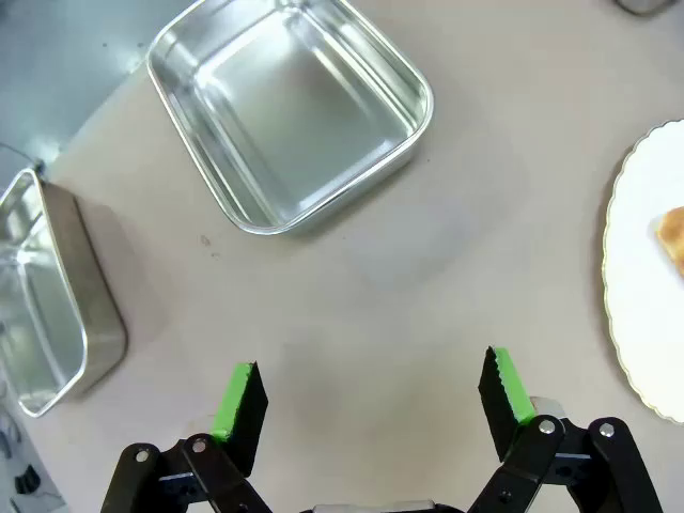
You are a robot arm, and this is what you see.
> How much distance separates the camera from the surface at (245, 270)?
(A) 5.5 in (B) 9.9 in
B
> please estimate depth for the surface at (408, 142)
(A) 7.5 in (B) 3.6 in
A
> What depth would a depth sensor at the camera report for the surface at (73, 243)?
(A) 9.9 in (B) 18.5 in
A
